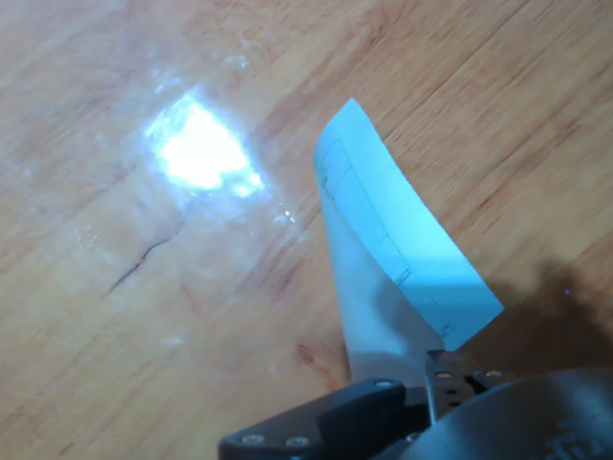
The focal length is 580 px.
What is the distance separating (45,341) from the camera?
1.456ft

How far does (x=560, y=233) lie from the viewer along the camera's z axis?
46.1 cm

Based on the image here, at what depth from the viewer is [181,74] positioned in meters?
0.444

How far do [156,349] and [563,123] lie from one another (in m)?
0.369

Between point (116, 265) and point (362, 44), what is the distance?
0.827 feet

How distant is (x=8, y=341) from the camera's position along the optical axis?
443mm

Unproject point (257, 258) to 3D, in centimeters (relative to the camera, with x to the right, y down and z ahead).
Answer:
(-3.8, 2.2, 45.0)

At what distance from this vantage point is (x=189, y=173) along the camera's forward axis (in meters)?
0.446

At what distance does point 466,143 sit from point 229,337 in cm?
24.2

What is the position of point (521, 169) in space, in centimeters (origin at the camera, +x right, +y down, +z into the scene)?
(17.4, -4.9, 45.8)

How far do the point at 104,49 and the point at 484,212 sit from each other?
0.316 metres

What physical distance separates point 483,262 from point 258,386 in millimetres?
204

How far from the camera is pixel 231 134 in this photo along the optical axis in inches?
17.58

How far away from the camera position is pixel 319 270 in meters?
0.452

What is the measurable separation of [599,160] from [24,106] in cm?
44.7

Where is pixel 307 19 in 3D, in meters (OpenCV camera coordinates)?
(0.001, -0.162, 0.447)

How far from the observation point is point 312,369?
0.455m

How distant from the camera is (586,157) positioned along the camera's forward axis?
46.0 centimetres
